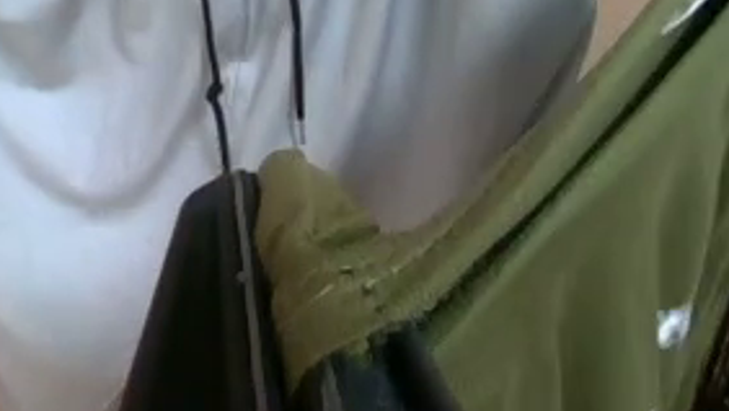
Report the depth value at the surface at 236,120. Around 47.3 cm.
Find the real distance, not the image one, between the surface at 135,169 and the surface at 52,329. That's roughly 14.1 cm.
What is the depth value of the surface at 52,329? 57.5 cm.
Taking the surface at 391,6 as the reference, how far behind it is the surface at 73,236 in depth? It's 13.8 cm farther away.
what depth is the surface at 513,6 at Roughly 41.2 cm from the viewpoint.
Range to the surface at 135,169? It's 53.5 cm away.
What distance is the surface at 404,9 from the camera at? About 44.0 cm.
How far is it from the surface at 391,6 over to the surface at 236,120? Approximately 10.6 cm.
